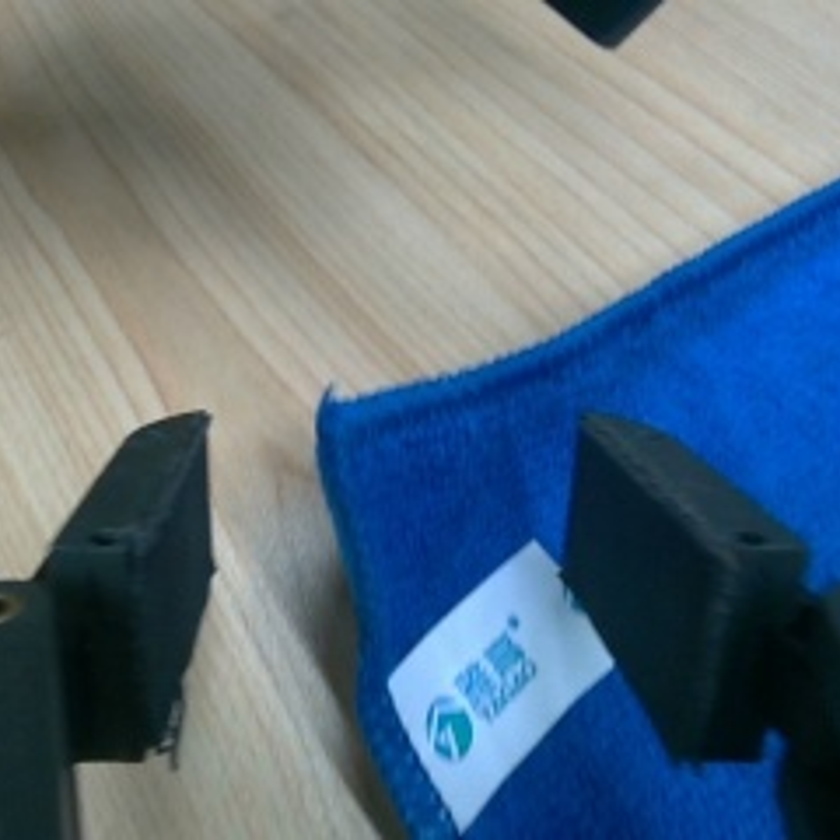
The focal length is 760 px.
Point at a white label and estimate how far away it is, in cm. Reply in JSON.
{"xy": [495, 673], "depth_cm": 10.8}
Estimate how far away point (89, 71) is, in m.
0.191
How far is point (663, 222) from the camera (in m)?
0.161
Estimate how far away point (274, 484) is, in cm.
13.0
